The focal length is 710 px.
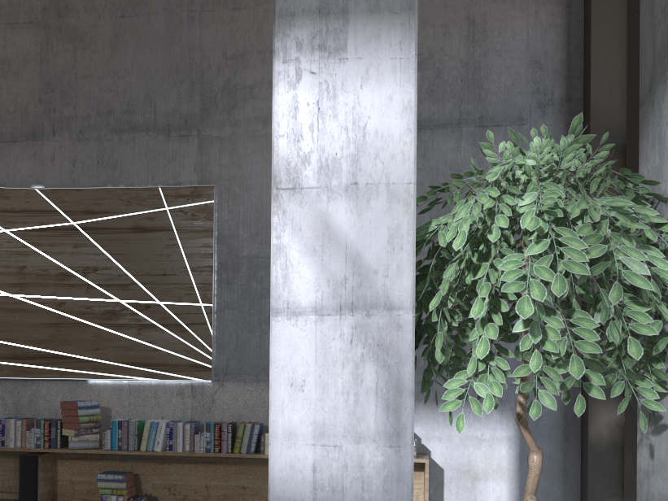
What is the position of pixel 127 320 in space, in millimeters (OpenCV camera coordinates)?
(-1618, 539, 5512)

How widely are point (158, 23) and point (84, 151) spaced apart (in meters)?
1.16

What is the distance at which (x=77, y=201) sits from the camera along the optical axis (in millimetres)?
5698

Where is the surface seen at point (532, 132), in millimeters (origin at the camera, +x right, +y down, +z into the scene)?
(577, -338, 2181)

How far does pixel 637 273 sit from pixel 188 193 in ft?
14.0

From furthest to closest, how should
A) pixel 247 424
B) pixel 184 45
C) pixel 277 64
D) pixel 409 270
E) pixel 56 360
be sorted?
pixel 184 45 → pixel 56 360 → pixel 247 424 → pixel 277 64 → pixel 409 270

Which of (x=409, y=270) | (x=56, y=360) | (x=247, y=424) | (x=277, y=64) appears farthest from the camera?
(x=56, y=360)

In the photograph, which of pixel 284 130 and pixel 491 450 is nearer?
pixel 284 130

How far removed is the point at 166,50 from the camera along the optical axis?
586cm

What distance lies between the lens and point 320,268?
79.6 inches

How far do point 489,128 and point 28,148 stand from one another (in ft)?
11.9

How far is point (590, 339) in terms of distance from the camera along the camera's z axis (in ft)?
5.91

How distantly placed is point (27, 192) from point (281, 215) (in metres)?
4.33

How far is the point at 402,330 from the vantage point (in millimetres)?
1973

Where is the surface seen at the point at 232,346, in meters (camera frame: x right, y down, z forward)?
(-0.79, 0.73, 5.44)

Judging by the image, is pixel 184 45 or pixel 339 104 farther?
pixel 184 45

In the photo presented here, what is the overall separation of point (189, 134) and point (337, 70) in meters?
3.82

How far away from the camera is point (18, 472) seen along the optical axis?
5.43 m

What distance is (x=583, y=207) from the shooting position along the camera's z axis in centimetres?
196

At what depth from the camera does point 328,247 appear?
203cm

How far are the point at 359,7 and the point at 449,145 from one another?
138 inches

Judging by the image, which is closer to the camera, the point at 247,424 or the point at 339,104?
the point at 339,104

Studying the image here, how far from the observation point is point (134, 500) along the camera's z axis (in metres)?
5.04
